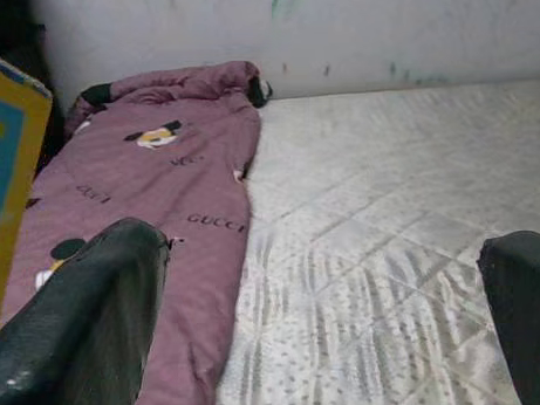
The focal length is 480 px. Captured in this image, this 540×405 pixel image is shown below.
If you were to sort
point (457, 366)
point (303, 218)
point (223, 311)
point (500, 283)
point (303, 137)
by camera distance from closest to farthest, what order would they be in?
point (500, 283) → point (457, 366) → point (223, 311) → point (303, 218) → point (303, 137)

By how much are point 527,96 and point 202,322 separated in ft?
3.516

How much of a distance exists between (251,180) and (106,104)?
1.952 ft

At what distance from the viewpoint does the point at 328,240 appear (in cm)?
75.6

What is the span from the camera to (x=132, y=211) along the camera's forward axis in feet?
2.814

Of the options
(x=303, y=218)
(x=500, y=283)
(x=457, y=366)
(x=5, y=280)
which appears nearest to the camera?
(x=500, y=283)

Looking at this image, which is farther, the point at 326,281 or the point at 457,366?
the point at 326,281

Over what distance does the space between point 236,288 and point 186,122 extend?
2.060 feet

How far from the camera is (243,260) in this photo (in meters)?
0.730

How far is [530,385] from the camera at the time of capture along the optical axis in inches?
3.24

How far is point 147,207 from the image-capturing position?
858 millimetres

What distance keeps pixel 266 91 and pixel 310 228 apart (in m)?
0.676

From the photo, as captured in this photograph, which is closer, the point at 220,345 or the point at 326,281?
the point at 220,345

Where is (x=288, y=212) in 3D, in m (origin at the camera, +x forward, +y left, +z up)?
(0.844, -0.034, -0.019)

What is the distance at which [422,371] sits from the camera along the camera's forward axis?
1.698ft

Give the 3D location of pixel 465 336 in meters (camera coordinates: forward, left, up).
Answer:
(0.554, -0.234, -0.161)

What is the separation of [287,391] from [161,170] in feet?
1.943

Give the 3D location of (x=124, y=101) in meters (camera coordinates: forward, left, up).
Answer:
(1.324, 0.393, 0.273)

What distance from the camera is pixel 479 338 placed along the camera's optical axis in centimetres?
54.8

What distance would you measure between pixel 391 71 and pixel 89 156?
2.762 feet

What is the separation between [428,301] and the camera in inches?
24.13

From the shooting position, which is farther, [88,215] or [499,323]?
[88,215]

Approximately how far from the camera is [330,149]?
1058 mm
